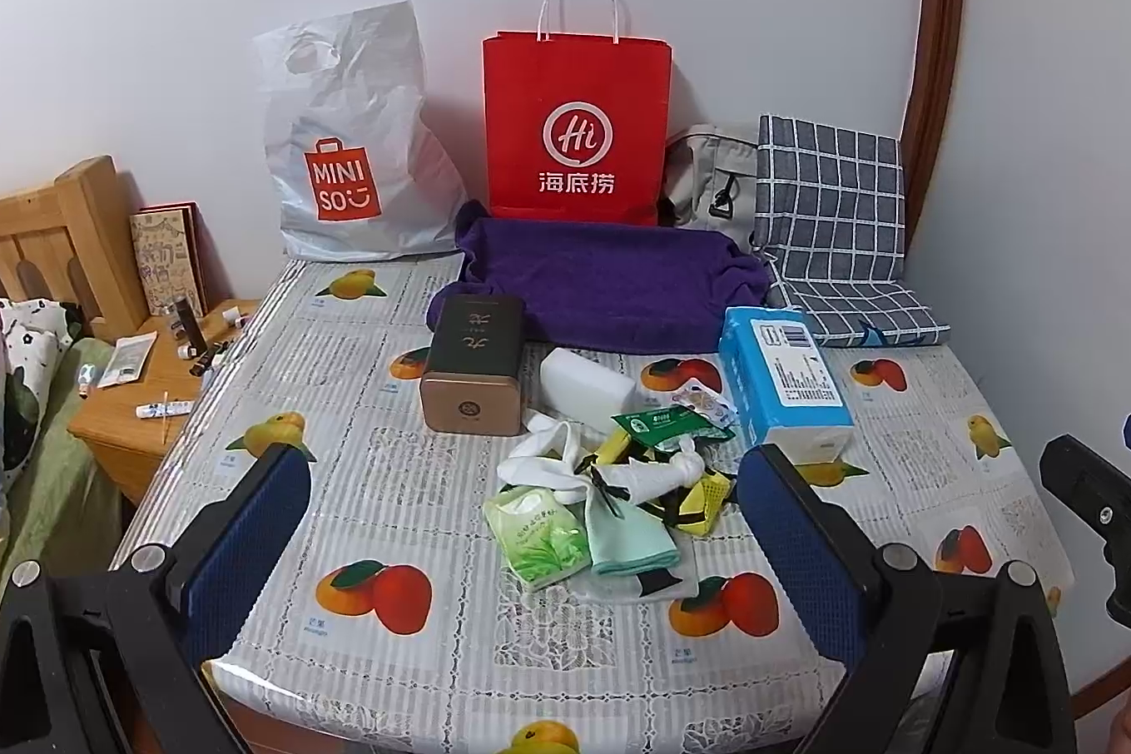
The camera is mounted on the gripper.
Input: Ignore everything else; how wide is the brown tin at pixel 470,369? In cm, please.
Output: ~8 cm.
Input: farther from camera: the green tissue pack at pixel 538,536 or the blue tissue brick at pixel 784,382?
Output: The blue tissue brick.
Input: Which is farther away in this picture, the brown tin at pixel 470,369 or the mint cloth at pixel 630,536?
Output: The brown tin.
